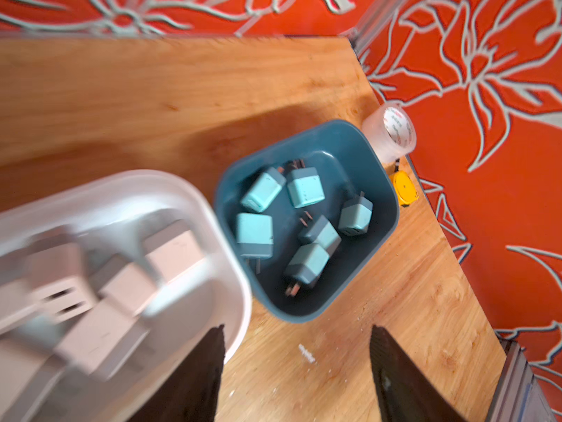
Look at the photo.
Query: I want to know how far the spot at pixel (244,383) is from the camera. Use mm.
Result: Roughly 253 millimetres.
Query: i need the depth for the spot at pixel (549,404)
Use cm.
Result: Its depth is about 49.0 centimetres.
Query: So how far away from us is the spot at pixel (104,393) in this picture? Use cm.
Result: The depth is 19.5 centimetres.
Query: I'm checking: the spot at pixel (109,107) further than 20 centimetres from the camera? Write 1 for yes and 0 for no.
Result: 1
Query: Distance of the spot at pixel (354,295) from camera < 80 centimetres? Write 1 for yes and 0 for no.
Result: 1
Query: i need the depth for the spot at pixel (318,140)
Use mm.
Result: The camera is 348 millimetres from the spot at pixel (318,140).
